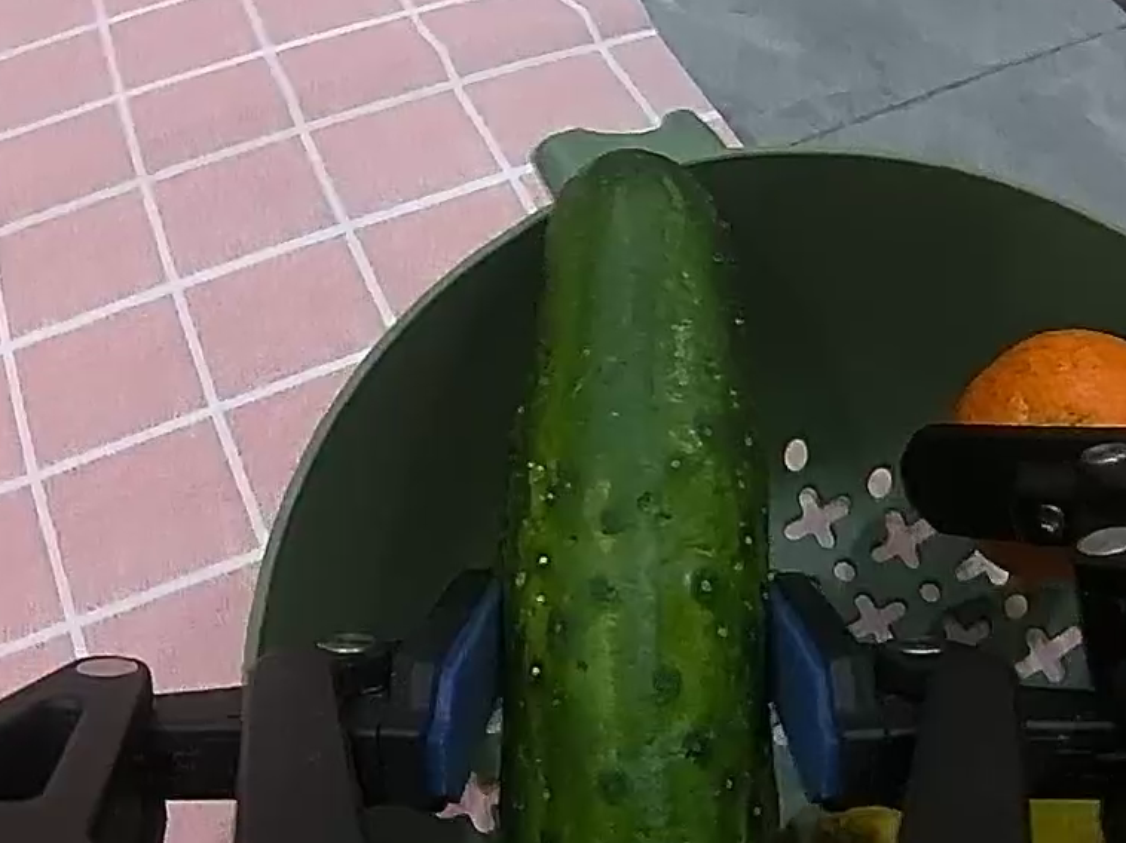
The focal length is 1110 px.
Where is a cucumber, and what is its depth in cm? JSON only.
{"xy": [635, 733], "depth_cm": 11.5}
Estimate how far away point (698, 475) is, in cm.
13.6
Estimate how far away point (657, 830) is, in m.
0.110
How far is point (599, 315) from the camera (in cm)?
15.1
